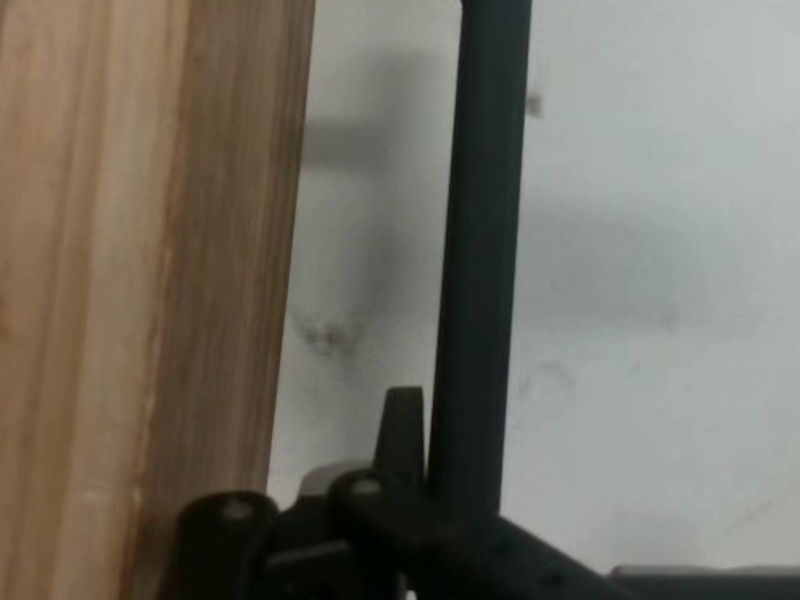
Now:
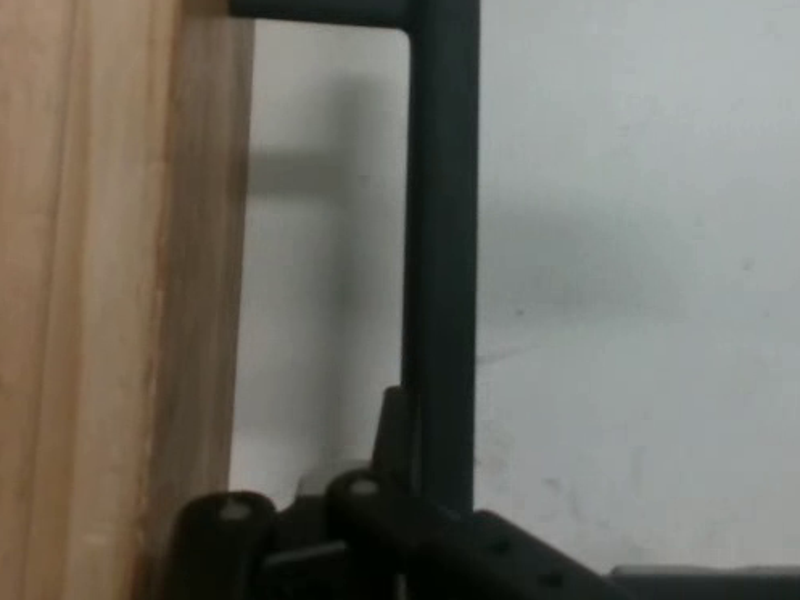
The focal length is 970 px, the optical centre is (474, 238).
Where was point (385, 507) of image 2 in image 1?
on the gripper
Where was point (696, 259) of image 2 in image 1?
out of view
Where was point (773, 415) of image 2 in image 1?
out of view
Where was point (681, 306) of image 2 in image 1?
out of view
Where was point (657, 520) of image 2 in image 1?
out of view
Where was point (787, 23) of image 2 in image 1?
out of view
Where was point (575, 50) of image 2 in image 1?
out of view
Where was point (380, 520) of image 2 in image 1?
on the gripper
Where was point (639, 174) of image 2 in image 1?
out of view
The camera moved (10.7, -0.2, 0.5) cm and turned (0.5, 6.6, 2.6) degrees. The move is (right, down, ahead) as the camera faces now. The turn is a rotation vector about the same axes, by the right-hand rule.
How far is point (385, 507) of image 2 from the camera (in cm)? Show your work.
In image 1: it moves with the camera, so can't triangulate
Estimated depth ≈ 12.2 cm
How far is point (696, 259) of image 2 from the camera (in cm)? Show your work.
In image 1: out of view, so can't triangulate
Estimated depth ≈ 29.1 cm
